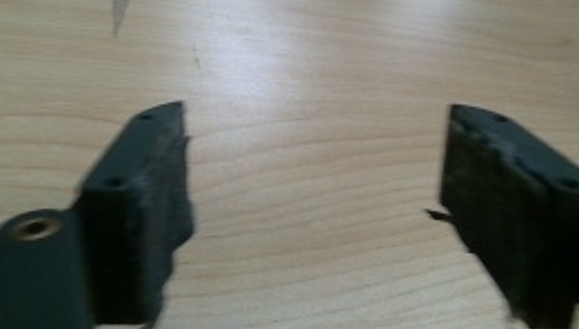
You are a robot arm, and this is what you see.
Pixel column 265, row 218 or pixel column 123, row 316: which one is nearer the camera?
Pixel column 123, row 316.
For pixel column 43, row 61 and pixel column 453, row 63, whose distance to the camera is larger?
Pixel column 453, row 63.
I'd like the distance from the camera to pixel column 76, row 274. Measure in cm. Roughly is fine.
6 centimetres.
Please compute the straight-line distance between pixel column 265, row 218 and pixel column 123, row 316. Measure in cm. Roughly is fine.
8 centimetres.
